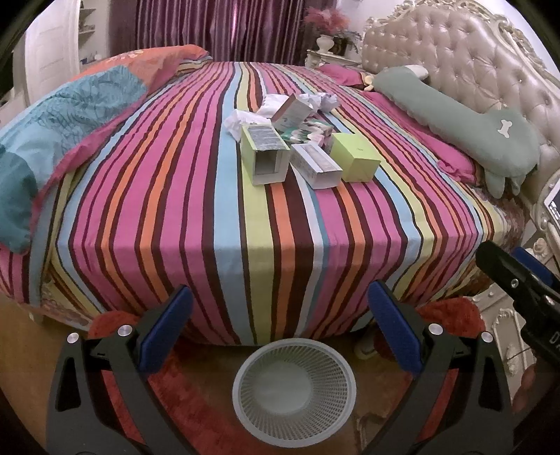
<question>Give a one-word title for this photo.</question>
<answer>Bedroom</answer>
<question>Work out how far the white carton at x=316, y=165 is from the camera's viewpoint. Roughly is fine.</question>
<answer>29 cm</answer>
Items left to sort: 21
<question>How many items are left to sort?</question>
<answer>There are 21 items left to sort.</answer>
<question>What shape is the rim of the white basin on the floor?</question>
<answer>Round</answer>
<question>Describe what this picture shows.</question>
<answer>Black gripper fingers reach toward a bed with a striped cover, on which several small boxes and some crumpled items are lying, with a white basin on the floor below.</answer>
